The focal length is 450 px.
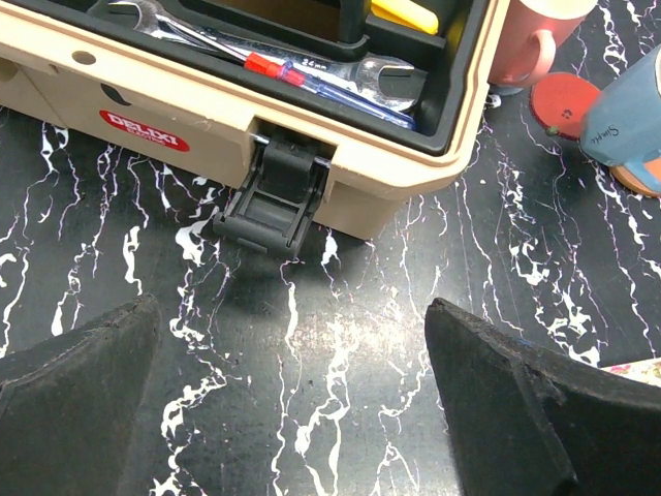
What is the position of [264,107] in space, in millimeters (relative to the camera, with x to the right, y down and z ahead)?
(-37, -79, 250)

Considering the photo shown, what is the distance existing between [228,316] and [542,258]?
29.5 cm

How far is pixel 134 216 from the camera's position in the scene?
396 millimetres

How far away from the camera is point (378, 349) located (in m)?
0.386

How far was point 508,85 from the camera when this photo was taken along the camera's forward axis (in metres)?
0.456

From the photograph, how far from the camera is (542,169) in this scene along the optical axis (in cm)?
46.3

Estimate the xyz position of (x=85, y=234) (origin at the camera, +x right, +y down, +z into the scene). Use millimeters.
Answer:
(-220, -12, 385)

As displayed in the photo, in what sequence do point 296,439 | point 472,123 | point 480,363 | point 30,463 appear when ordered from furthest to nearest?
1. point 296,439
2. point 472,123
3. point 480,363
4. point 30,463

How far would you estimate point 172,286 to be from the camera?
0.380 meters

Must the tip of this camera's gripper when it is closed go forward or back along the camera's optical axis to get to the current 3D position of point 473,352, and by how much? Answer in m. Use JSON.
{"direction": "back", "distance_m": 0.036}

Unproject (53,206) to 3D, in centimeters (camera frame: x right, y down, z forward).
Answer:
(-25.3, -3.8, 38.8)

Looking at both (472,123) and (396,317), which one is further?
(396,317)

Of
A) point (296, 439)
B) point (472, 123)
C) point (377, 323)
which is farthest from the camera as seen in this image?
point (377, 323)

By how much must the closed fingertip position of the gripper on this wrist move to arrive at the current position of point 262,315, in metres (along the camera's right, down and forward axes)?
(-0.046, 0.039, 0.234)

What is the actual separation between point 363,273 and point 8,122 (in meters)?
0.369

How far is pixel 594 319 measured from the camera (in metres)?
0.419

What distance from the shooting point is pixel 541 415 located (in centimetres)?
8.3

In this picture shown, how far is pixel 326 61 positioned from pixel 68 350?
27.5 cm

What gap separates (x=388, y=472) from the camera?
1.170 feet

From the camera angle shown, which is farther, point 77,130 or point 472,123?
point 77,130

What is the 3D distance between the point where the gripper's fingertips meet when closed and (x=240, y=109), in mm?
143

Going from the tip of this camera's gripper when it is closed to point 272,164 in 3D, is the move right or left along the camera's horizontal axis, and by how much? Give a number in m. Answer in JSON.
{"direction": "left", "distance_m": 0.022}

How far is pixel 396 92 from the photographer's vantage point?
309mm

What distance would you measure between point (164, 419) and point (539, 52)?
43.8 centimetres

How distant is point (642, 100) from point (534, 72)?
8.5 cm

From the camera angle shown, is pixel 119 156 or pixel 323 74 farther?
pixel 119 156

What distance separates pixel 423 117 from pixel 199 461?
302 millimetres
